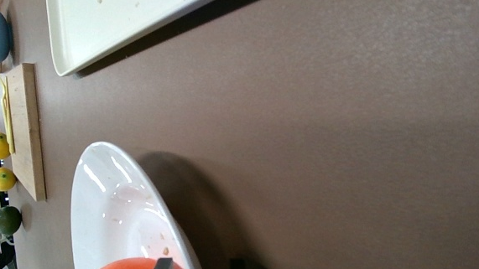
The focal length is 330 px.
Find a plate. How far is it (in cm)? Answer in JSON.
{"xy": [122, 219], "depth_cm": 26.1}
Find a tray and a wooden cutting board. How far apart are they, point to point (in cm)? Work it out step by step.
Tray: pixel (106, 3), depth: about 25.6 cm
Wooden cutting board: pixel (28, 159), depth: about 59.9 cm
Offset across the image: about 29.6 cm
Depth offset = 59.9 - 25.6 = 34.3 cm
Total distance = sqrt(offset across the image^2 + depth offset^2) = sqrt(29.6^2 + 34.3^2) = 45.3 cm
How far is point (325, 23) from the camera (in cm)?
11.2
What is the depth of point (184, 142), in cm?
19.1
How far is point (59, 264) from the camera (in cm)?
55.7
